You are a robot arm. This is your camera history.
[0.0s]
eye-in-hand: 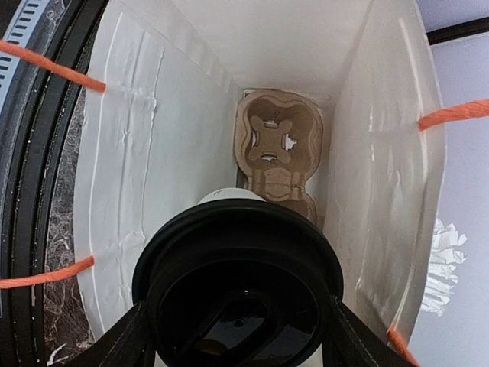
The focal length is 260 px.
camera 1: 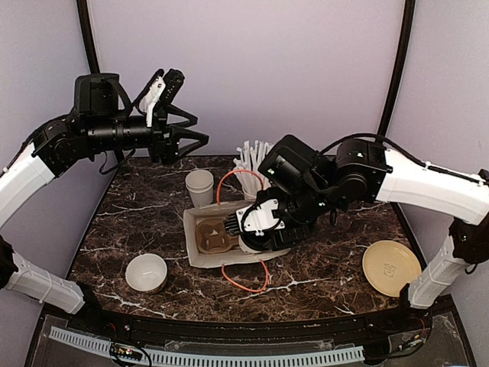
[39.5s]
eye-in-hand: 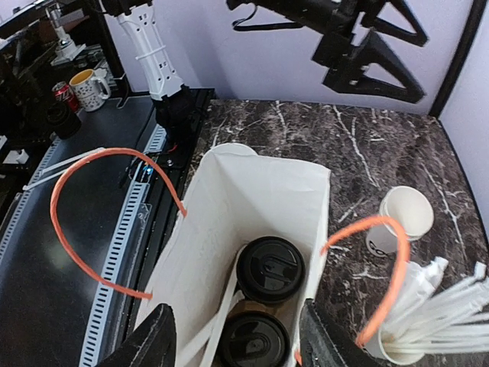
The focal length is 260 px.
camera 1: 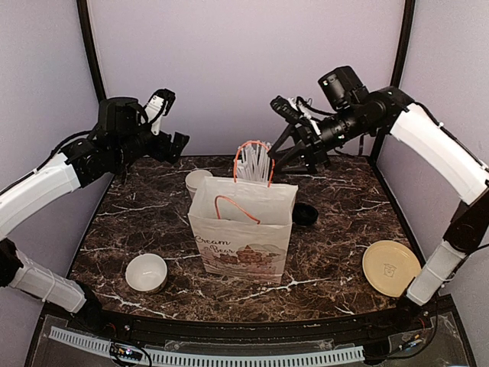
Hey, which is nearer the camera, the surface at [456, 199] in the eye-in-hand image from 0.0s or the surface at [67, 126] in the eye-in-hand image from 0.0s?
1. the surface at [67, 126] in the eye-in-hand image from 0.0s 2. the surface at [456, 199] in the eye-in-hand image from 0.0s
1.

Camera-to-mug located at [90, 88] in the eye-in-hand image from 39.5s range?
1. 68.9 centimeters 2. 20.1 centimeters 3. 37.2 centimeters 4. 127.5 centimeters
1.

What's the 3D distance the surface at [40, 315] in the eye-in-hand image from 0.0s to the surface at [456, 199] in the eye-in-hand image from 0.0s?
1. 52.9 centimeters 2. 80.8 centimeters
2.

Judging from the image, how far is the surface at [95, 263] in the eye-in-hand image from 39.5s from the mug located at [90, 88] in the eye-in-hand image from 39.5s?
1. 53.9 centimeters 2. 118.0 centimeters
1.

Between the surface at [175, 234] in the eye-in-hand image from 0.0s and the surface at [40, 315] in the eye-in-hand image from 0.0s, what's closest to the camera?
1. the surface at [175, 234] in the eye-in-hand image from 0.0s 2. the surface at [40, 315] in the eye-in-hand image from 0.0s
1.

